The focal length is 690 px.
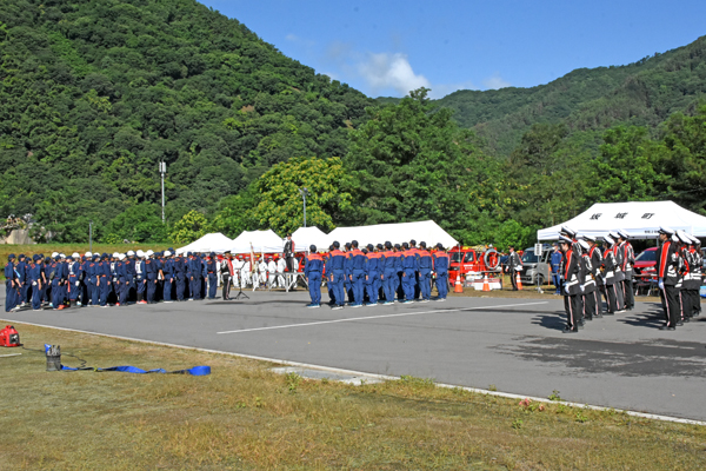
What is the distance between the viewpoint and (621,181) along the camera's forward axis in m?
48.1

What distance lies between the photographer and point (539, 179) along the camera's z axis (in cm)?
7062

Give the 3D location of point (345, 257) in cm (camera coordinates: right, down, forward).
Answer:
(-25, 71, 2245)

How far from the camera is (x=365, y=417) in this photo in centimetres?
696

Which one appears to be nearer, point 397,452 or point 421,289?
point 397,452

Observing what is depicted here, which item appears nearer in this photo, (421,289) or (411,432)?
(411,432)

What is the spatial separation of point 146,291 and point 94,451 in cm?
2309

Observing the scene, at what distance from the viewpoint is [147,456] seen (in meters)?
5.81

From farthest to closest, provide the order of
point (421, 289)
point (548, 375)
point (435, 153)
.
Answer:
point (435, 153), point (421, 289), point (548, 375)

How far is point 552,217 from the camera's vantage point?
59.7 metres

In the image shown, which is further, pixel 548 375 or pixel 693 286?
pixel 693 286

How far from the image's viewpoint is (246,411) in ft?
24.3

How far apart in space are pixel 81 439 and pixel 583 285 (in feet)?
35.6

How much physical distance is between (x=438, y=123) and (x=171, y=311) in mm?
43693

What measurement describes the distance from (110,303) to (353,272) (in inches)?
433

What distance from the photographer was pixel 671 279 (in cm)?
1434

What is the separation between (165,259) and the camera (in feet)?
92.7

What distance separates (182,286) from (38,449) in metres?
23.0

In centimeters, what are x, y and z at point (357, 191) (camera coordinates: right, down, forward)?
(36, -390, 6094)

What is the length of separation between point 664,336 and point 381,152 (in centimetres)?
4476

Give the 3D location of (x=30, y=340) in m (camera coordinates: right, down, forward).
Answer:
(-6.95, 2.27, 14.84)

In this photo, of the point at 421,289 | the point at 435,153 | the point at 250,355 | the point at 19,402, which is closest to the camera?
the point at 19,402

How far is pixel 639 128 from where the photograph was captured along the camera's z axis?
52.7m
